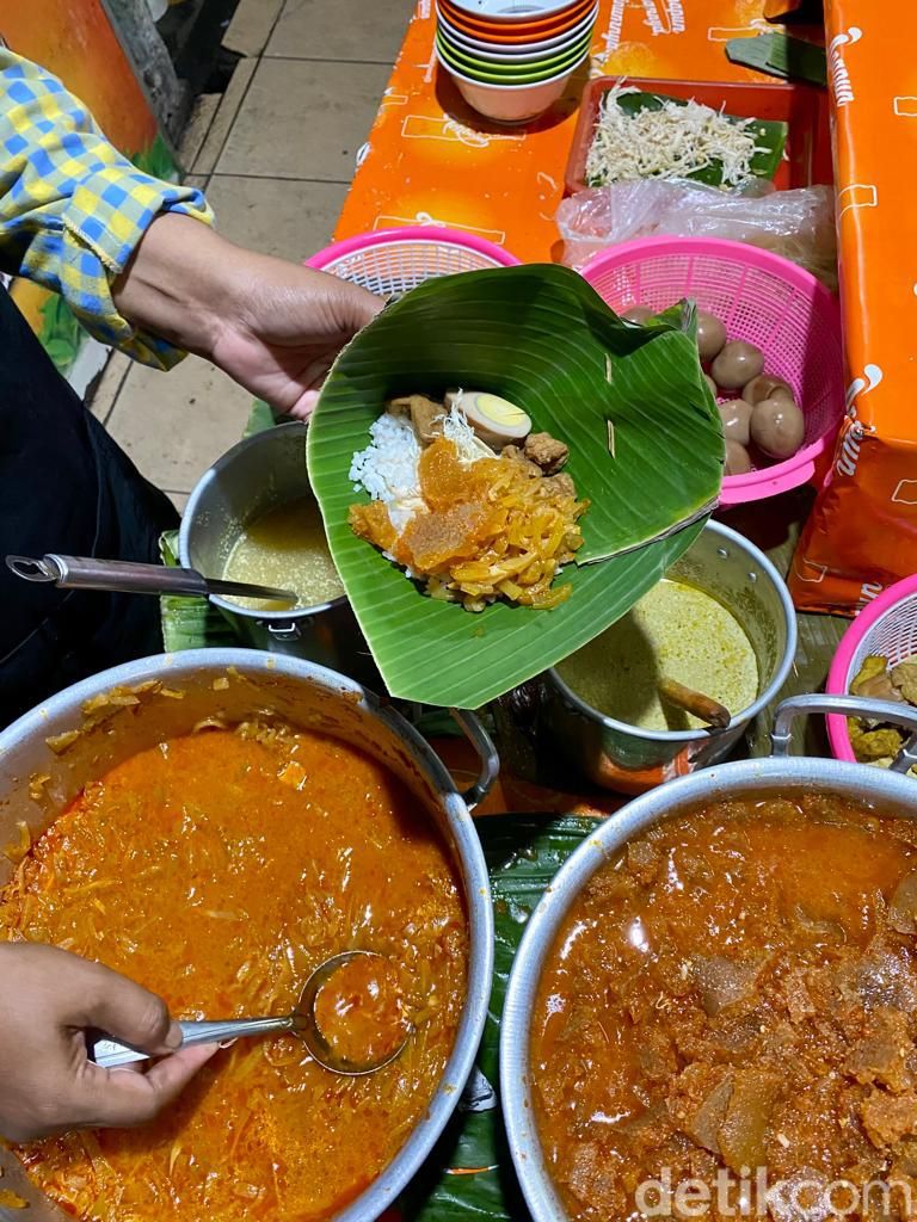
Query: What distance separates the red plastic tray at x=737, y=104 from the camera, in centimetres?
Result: The red plastic tray at x=737, y=104 sits about 119.8 centimetres away.
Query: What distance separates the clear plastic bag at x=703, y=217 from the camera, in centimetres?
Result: The clear plastic bag at x=703, y=217 sits about 112.2 centimetres away.
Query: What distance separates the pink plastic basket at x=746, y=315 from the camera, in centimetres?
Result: The pink plastic basket at x=746, y=315 sits about 107.4 centimetres away.
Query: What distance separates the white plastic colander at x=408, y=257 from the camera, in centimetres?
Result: The white plastic colander at x=408, y=257 sits about 109.7 centimetres away.
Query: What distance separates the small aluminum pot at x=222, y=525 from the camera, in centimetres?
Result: The small aluminum pot at x=222, y=525 sits about 93.6 centimetres away.
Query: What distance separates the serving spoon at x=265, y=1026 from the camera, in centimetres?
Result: The serving spoon at x=265, y=1026 sits about 72.6 centimetres away.
